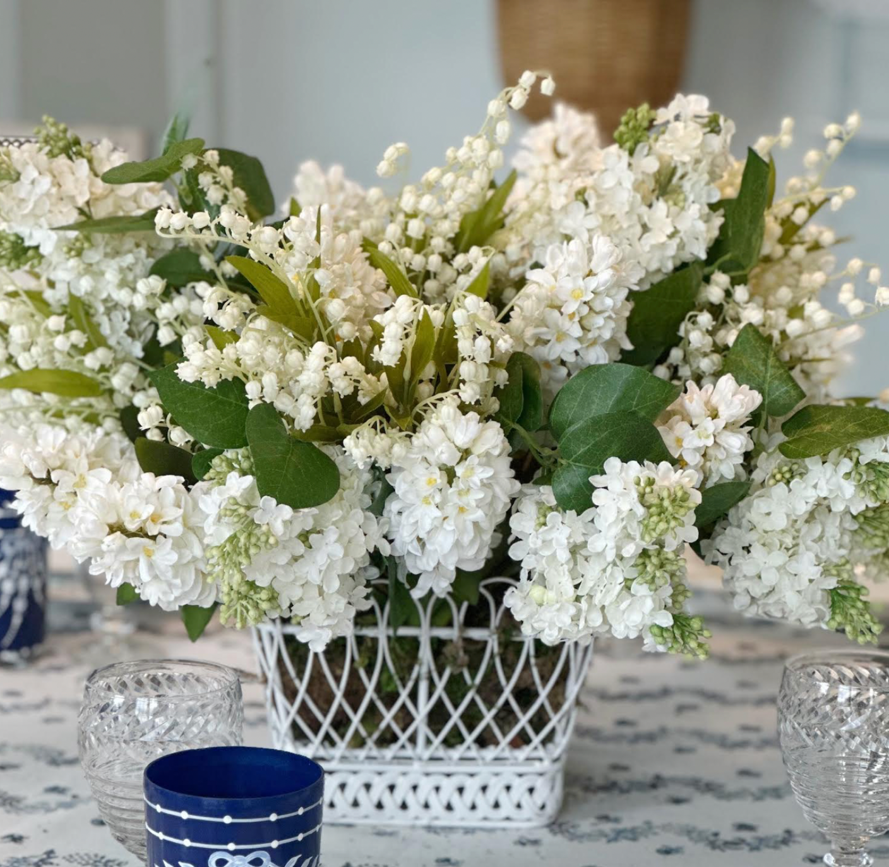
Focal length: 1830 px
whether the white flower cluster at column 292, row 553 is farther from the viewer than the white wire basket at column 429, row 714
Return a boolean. False
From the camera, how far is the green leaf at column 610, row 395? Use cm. 98.1 cm
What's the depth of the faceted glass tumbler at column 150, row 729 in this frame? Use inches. 38.3 in
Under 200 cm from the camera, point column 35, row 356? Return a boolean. True
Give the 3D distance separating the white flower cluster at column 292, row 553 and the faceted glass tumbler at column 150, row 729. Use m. 0.122 m
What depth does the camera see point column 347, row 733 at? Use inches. 43.4 in
